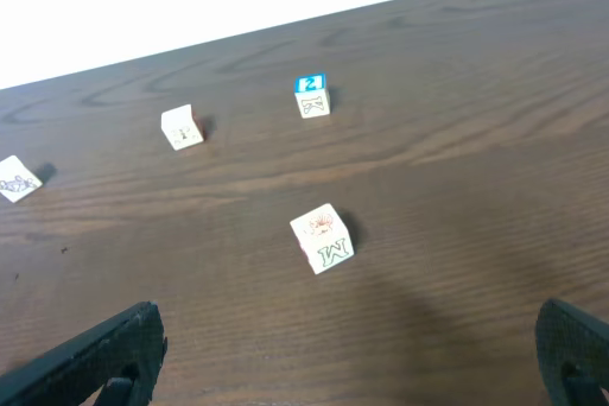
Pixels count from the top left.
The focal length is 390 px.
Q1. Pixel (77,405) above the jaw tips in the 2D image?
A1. No.

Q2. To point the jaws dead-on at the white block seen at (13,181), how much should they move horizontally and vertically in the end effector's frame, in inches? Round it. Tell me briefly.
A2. Shift 13 inches left and 3 inches down.

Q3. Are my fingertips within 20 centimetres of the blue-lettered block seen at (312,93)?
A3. No.

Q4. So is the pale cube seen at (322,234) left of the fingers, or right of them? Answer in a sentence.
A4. In this image, the pale cube seen at (322,234) sits on the gripper's left.

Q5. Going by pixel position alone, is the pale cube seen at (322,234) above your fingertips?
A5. Yes.

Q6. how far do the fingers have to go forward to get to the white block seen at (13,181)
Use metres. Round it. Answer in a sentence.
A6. The approach-axis offset between the TCP and the white block seen at (13,181) is 0.27 metres.

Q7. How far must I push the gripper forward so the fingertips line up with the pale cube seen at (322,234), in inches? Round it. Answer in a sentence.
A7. Along the gripper's pointing direction, the pale cube seen at (322,234) lies ahead of the fingertips by 6 inches.

